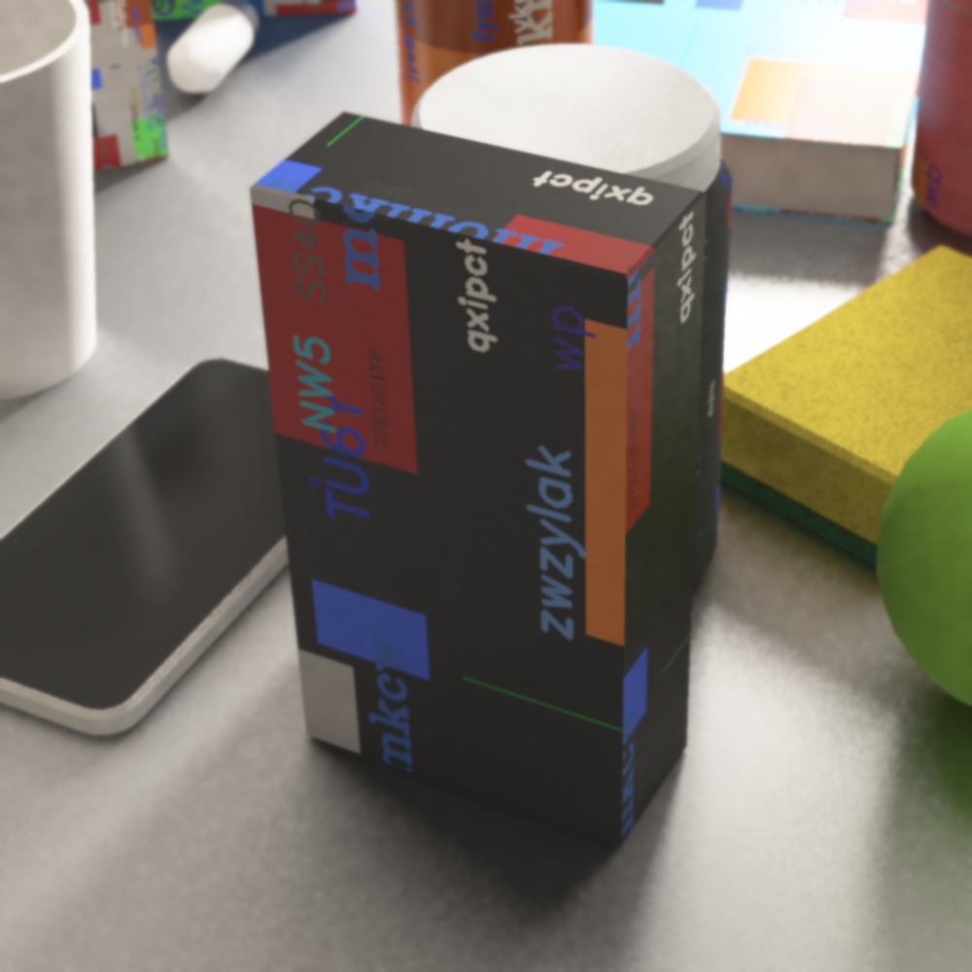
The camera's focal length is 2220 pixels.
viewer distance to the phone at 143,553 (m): 0.603
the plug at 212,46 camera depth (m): 0.835
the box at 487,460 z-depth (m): 0.472
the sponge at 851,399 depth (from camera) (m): 0.612
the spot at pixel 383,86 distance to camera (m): 0.847
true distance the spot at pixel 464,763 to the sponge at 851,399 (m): 0.161
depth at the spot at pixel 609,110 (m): 0.532
